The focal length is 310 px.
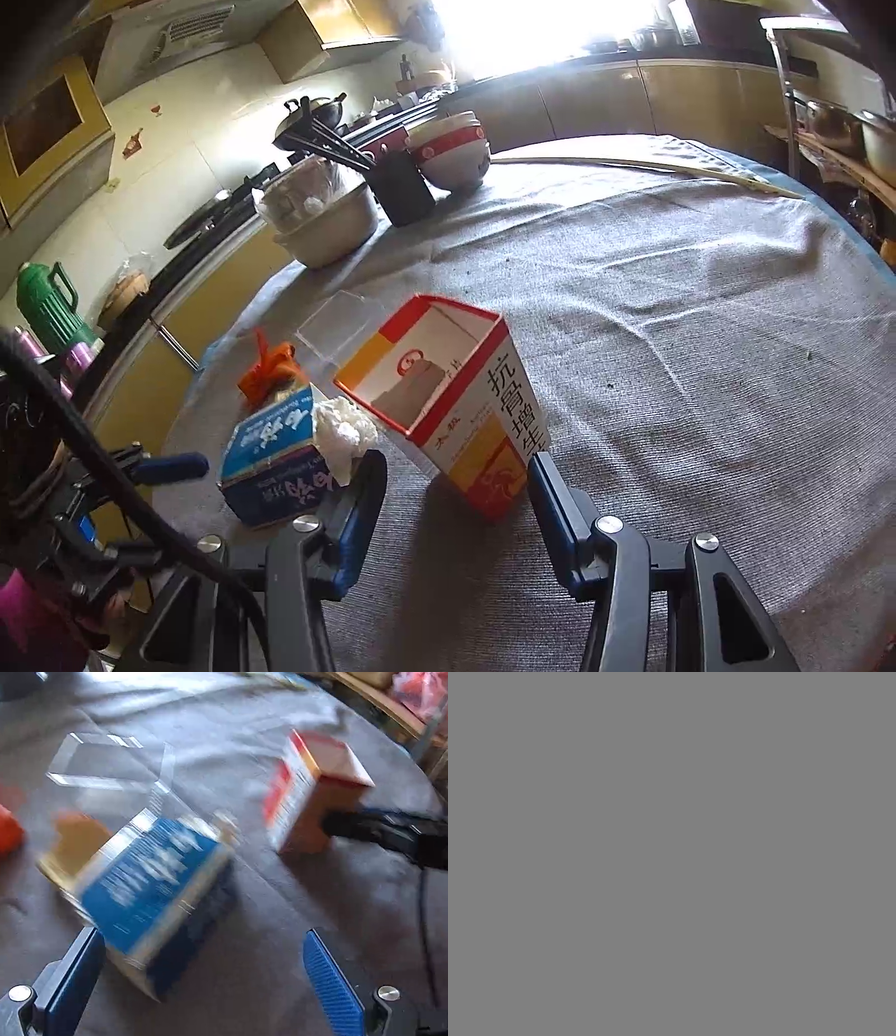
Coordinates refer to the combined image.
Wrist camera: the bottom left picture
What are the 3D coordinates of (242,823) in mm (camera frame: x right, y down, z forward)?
(15, -25, 247)

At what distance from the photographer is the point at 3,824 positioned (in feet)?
0.562

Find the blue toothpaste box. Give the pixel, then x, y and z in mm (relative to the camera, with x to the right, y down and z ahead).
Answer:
[160,885], at (-32, 16, 152)

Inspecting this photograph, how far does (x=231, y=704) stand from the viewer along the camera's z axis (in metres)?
0.383

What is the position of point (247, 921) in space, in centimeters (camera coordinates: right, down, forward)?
(1.5, 4.4, 19.5)

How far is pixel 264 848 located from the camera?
0.778ft

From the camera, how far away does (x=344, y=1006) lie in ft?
0.255

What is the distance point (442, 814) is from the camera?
337mm

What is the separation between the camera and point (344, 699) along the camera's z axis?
1.010m

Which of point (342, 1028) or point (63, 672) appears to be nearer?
point (342, 1028)

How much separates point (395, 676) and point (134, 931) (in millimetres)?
899

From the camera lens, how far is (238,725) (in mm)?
350

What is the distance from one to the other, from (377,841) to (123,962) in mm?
157

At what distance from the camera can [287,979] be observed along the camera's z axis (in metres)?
0.176

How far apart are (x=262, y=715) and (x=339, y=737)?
117 millimetres

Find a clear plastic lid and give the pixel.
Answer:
(107, 770)

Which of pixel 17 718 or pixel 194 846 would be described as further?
pixel 17 718

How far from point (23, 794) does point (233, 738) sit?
8.92 inches
